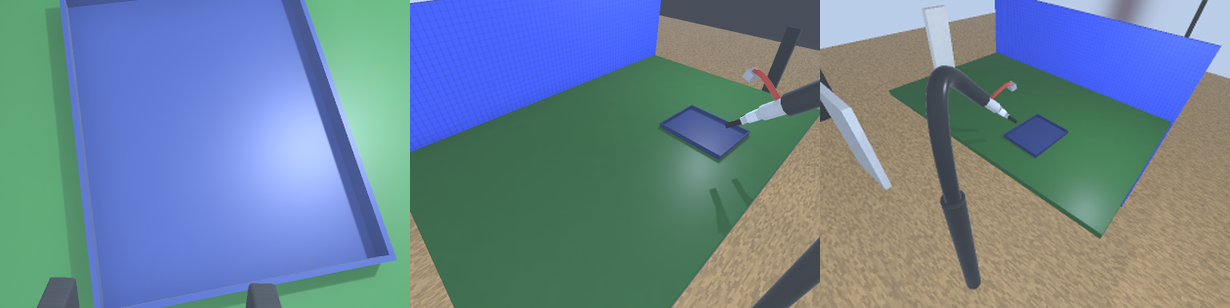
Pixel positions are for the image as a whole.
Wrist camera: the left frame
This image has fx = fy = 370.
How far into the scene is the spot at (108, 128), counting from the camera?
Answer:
28.7 cm.
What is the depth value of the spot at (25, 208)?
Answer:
25.9 cm.
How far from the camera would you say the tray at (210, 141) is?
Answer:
29.4 cm.
